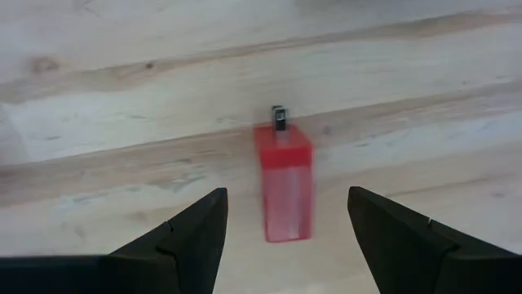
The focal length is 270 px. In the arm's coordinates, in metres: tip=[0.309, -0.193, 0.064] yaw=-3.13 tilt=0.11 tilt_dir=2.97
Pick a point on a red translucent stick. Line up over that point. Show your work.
Red translucent stick: at (284, 183)
Going straight down, the gripper lands at: (278, 170)
Gap right in the picture ~ 0.003 m
Gap up in the picture ~ -0.007 m
Picture right, in the arm's axes = (cos(yaw), sin(yaw)) = (cos(-3.13), sin(-3.13)) = (-1.000, -0.012)
Picture up, in the arm's axes = (-sin(yaw), cos(yaw)) = (0.012, -1.000)
Move = gap right * picture right + gap up * picture up = 0.003 * (-1.000, -0.012) + (-0.007) * (0.012, -1.000) = (-0.003, 0.007) m
Target = tip + move = (0.309, -0.193) + (-0.003, 0.007) = (0.306, -0.186) m
Distance to move = sqrt((-0.003)**2 + 0.007**2) = 0.008 m
Lined up already (within 0.02 m)? 0.008 < 0.02, so yes
